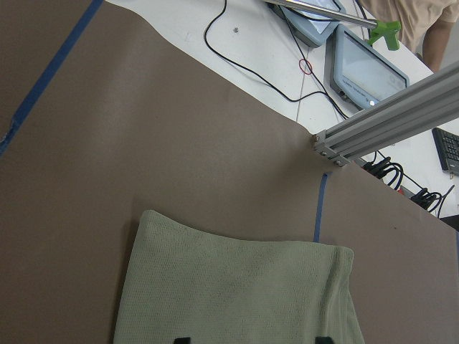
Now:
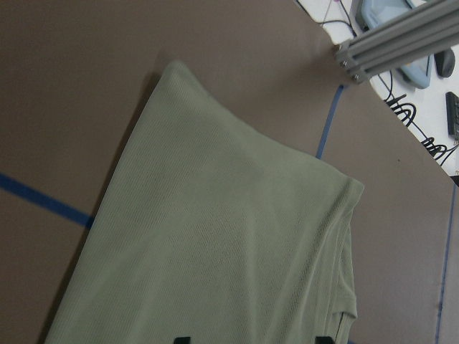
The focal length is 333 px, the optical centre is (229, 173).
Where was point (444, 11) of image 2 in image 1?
[405, 110]
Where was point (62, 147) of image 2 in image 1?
[70, 324]
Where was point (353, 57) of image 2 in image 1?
[331, 147]
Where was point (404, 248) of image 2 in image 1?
[416, 316]
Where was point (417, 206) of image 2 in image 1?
[421, 268]
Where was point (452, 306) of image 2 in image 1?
out of view
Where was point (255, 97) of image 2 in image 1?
[244, 213]
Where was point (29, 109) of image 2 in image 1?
[37, 297]
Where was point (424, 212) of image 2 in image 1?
[430, 271]
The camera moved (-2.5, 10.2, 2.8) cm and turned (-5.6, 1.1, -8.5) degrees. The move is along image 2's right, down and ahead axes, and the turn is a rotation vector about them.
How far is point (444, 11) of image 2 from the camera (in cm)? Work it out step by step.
Same point in image 1: (405, 110)
Lens distortion: small
Without the rotation = (405, 110) rotated by (5.6, -1.1, 8.5) degrees = (410, 103)
Shift in y = 103 - 11 = 92 px
Pixels from centre = 103 - 173 = -70 px
Depth = (focal length · move down - pixels from centre · move ahead) / shift = (333 · 10.2 - (-70) · 2.8) / 92 = (3396.6 - (-196)) / 92 = 3592.6 / 92 = 39.0 cm
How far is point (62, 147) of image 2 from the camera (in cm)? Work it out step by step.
Same point in image 1: (70, 324)
Lens distortion: small
Without the rotation = (70, 324) rotated by (5.6, -1.1, 8.5) degrees = (50, 263)
Shift in y = 263 - 147 = 116 px
Pixels from centre = 263 - 173 = 90 px
Depth = (focal length · move down - pixels from centre · move ahead) / shift = (333 · 10.2 - 90 · 2.8) / 116 = (3396.6 - 252) / 116 = 3144.6 / 116 = 27.1 cm
